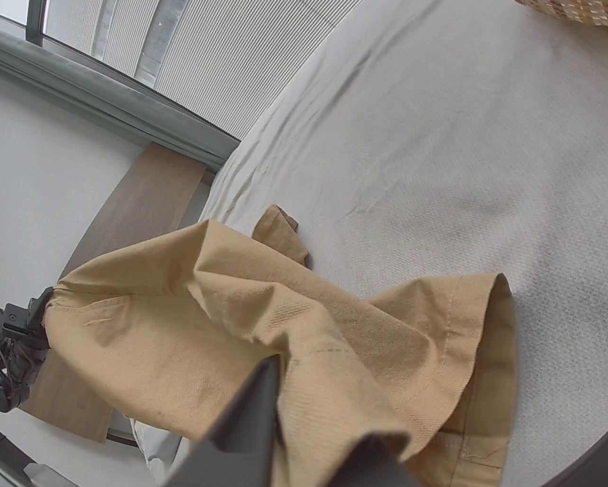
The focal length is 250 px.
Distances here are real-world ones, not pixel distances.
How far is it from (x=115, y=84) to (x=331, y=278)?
1.53 m

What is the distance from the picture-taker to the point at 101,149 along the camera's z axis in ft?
3.58

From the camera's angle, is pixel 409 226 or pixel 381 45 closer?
pixel 409 226

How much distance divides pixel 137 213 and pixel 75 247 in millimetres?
340

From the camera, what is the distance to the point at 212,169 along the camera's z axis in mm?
1439

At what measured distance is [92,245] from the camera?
86.3cm

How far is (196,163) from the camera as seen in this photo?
1399 millimetres

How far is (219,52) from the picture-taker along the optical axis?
1.00m

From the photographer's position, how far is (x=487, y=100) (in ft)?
0.49

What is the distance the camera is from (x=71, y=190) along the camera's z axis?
2.978ft

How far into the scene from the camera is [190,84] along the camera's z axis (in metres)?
1.13

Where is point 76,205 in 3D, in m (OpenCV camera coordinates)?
(-1.110, -0.169, 0.908)

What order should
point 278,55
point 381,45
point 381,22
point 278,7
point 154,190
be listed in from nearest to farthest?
point 381,45
point 381,22
point 278,7
point 278,55
point 154,190

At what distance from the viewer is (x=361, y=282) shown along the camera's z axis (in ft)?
0.66

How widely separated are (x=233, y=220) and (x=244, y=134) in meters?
0.98

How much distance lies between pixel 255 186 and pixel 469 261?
534 millimetres

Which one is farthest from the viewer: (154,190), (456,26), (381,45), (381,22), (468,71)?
(154,190)

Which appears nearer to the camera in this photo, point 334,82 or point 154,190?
point 334,82

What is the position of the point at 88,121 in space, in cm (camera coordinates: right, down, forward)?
(-131.9, -73.6, 106.9)

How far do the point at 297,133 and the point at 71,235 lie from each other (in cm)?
113.4

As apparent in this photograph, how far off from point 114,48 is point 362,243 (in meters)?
1.63

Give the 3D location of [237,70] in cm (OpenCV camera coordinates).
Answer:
(-33.6, -89.9, 108.1)

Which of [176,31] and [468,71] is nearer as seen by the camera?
[468,71]
